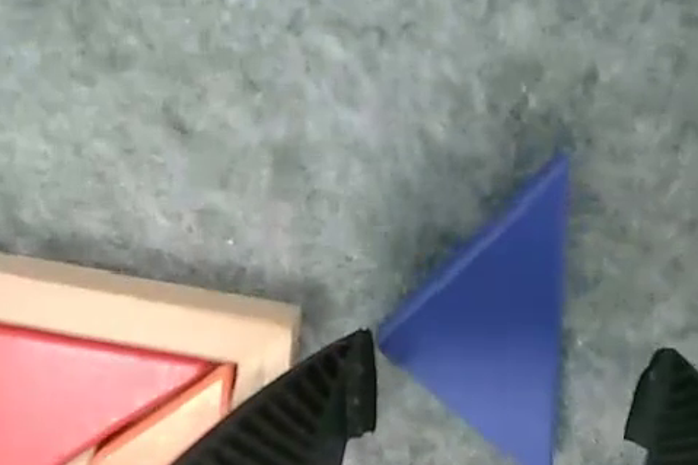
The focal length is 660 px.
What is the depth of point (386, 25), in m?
0.118
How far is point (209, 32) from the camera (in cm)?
11.8
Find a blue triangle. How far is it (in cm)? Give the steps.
Pixel: (477, 335)
Endpoints: (391, 315), (562, 322)
Apparent size = sqrt((562 - 391)**2 + (322 - 315)**2) = 171 px
Actual size ~ 3.3 cm
Depth = focal length * actual size / apparent size = 660 * 3.3 / 171 = 12.7 cm
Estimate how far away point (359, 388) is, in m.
0.115
